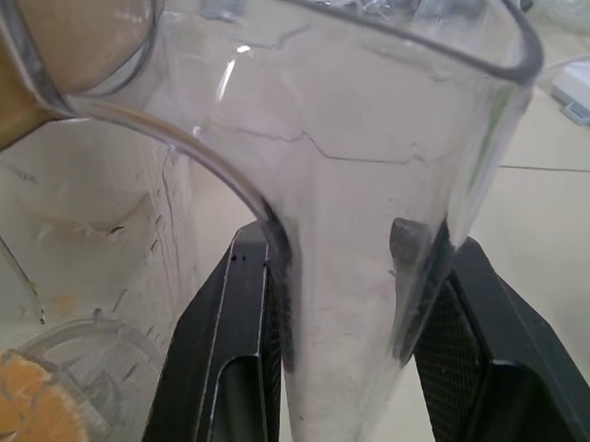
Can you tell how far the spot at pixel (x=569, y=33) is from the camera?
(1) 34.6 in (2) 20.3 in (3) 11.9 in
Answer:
(2)
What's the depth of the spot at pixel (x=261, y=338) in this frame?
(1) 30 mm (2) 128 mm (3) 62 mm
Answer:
(3)
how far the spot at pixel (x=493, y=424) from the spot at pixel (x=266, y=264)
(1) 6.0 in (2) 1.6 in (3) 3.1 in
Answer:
(2)
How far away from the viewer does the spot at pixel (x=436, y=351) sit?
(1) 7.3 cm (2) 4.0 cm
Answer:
(1)
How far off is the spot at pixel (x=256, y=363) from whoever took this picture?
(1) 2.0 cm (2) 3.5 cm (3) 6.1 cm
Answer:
(3)
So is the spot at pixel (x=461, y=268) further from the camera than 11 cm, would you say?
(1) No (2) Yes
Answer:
(1)
